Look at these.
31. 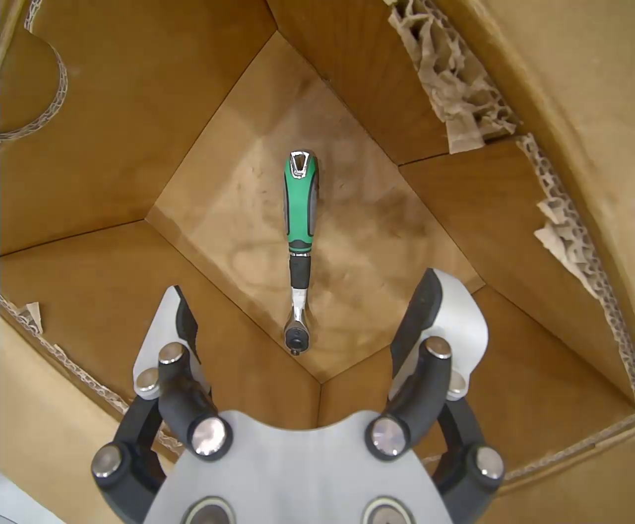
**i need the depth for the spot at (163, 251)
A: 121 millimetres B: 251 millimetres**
B

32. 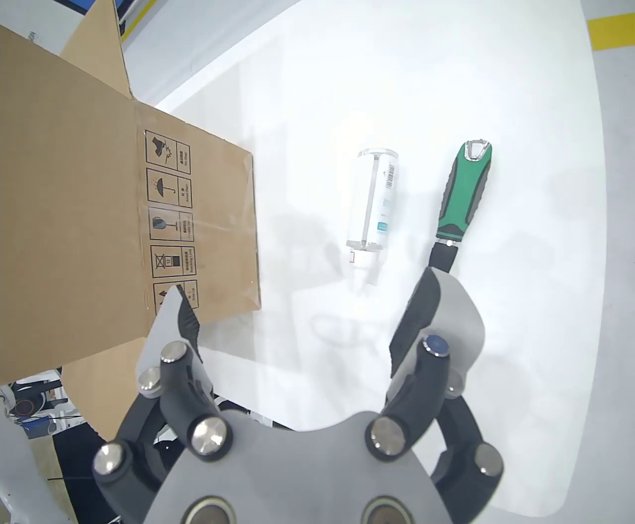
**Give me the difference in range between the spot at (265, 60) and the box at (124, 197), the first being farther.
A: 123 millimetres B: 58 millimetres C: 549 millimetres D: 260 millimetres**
A

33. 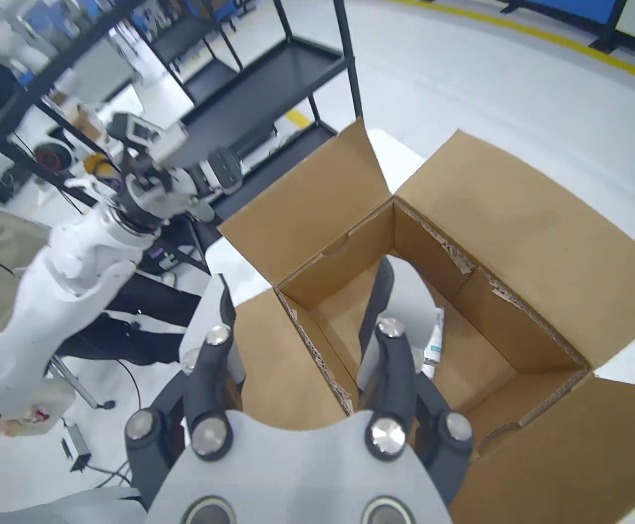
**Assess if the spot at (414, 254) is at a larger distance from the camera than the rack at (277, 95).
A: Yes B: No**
B

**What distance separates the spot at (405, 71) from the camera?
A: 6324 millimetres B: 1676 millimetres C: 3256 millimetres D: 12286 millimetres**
B

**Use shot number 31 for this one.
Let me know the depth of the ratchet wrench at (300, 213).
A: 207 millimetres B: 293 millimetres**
A

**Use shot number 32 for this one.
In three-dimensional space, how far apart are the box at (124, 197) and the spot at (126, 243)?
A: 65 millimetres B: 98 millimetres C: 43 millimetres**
C

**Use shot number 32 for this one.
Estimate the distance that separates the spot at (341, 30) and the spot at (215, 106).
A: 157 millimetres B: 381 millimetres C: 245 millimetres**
C

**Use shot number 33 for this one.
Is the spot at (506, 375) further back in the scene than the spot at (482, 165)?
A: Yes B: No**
A

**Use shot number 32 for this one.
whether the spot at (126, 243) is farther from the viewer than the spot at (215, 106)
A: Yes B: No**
B

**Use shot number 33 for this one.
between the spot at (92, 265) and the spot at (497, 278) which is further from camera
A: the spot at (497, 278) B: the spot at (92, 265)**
B

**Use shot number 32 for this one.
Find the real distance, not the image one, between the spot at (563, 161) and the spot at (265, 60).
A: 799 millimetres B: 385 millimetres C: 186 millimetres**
B

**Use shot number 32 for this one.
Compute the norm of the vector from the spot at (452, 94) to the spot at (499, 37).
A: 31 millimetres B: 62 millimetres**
B

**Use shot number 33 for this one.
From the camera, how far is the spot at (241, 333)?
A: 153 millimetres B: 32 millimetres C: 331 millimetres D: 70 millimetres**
C

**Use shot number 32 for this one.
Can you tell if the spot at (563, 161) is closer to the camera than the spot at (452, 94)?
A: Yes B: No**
A

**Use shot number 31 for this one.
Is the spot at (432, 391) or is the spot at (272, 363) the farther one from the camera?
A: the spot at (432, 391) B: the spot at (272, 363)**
B

